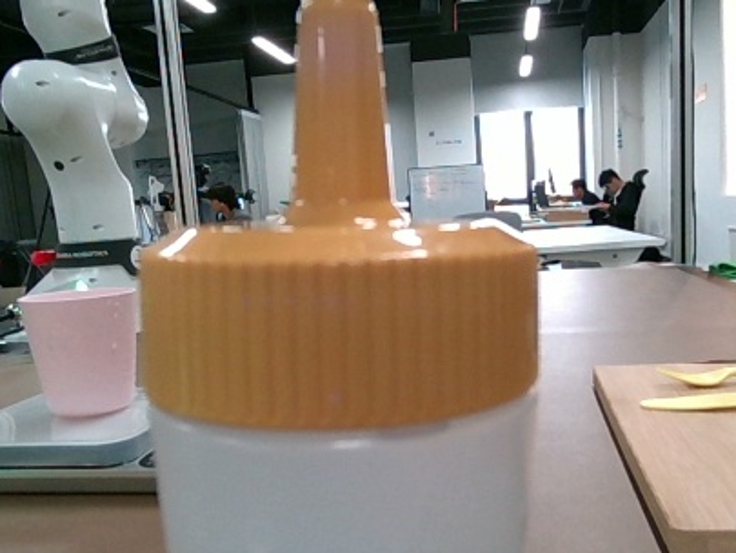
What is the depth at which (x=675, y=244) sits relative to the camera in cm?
154.9

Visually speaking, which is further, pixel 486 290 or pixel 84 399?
pixel 84 399

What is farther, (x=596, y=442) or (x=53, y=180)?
(x=53, y=180)

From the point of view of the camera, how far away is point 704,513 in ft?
1.011

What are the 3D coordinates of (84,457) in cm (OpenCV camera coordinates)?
(-17.5, 11.3, 44.3)

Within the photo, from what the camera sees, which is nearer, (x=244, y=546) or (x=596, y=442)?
(x=244, y=546)

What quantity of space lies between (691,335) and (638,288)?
461 millimetres

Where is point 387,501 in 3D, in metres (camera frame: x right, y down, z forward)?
(0.002, 0.025, 0.076)

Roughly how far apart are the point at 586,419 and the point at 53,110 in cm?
81.1

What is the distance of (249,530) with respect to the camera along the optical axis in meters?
0.079

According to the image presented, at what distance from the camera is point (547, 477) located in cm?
41.2

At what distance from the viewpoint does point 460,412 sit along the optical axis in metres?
0.078

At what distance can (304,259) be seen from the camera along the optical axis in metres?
0.075

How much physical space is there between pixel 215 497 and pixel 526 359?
4.0 cm

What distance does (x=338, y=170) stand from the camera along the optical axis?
9.1cm

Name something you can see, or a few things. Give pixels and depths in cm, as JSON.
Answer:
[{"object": "pink cup", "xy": [80, 348], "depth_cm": 48.6}, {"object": "sauce bottle", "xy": [340, 435], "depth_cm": 7.5}]

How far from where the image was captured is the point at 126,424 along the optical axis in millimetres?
478

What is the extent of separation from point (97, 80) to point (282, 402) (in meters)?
1.085
